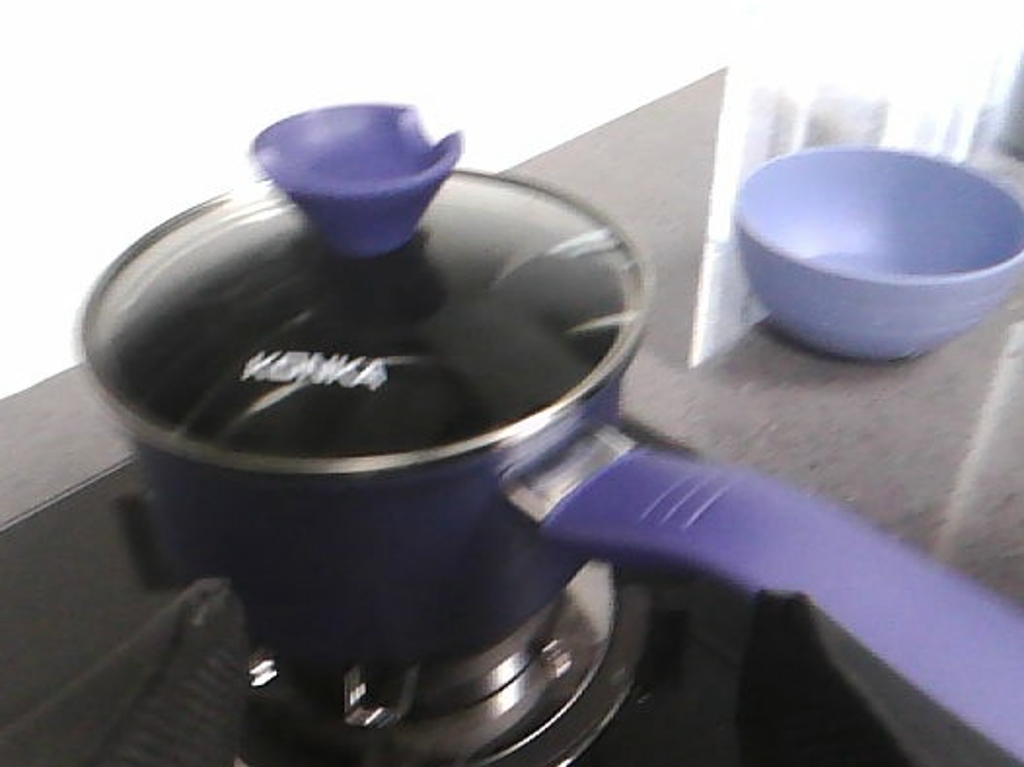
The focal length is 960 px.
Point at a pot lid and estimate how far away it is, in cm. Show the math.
Location: (257, 341)
Endpoints: (84, 350), (622, 239)
Size in the image = √((622 − 84)² + (350 − 239)²) = 549 px
Actual size ≈ 16.5 cm
Distance from the camera = focal length × actual size ÷ size in the image = 960 × 16.5 ÷ 549 = 28.9 cm
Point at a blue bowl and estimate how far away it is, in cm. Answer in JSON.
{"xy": [877, 252], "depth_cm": 56.4}
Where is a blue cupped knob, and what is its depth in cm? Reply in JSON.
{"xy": [384, 150], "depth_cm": 28.5}
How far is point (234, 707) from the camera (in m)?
0.11
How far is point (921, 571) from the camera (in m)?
0.20
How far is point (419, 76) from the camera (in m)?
0.60
